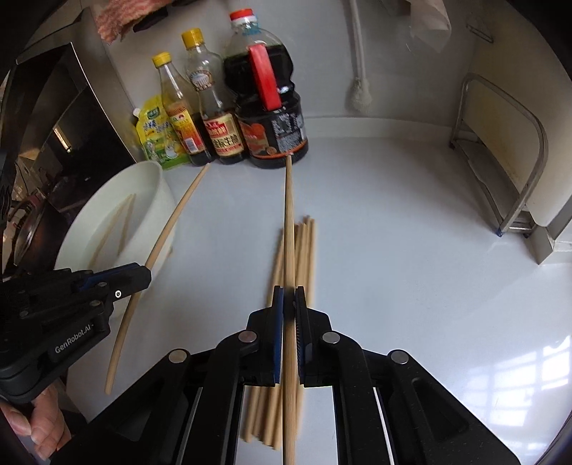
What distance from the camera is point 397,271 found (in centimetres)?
20.8

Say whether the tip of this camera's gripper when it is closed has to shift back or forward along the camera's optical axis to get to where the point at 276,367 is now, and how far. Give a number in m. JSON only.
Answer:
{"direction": "back", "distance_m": 0.064}

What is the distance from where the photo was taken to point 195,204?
33.0 centimetres

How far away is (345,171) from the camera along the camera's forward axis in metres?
0.306

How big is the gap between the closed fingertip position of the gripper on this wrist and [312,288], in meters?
0.090

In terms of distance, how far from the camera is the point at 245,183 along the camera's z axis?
33.3 centimetres

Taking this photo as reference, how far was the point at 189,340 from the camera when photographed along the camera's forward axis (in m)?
0.206

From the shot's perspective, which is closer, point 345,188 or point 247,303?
point 247,303

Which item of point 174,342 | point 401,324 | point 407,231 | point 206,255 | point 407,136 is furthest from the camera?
point 407,136

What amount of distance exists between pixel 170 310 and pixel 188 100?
0.330 metres

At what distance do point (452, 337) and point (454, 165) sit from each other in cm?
28.8

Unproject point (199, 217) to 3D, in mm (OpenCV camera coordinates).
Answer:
(-132, -40, 311)

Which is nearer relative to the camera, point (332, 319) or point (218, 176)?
point (332, 319)

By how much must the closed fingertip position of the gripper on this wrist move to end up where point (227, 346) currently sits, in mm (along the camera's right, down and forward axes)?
(-21, -1, -62)

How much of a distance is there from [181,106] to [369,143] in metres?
0.332

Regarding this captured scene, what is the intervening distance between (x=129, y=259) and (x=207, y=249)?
104mm

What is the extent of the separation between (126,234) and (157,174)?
114mm

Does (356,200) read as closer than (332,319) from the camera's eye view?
No

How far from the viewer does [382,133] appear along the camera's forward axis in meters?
0.339

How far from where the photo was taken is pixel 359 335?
0.181 meters

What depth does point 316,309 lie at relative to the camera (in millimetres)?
204

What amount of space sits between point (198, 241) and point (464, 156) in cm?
44.9

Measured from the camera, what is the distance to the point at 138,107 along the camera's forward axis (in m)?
0.341

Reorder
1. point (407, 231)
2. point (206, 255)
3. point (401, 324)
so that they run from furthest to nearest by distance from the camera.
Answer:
point (206, 255) > point (407, 231) > point (401, 324)

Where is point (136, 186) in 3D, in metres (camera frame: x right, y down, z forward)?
(-0.301, -0.114, 0.352)

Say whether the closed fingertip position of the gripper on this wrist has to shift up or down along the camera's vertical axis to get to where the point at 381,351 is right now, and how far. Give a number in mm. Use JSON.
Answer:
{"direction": "down", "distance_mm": 61}

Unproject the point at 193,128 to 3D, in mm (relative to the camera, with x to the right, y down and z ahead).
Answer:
(-165, -202, 325)
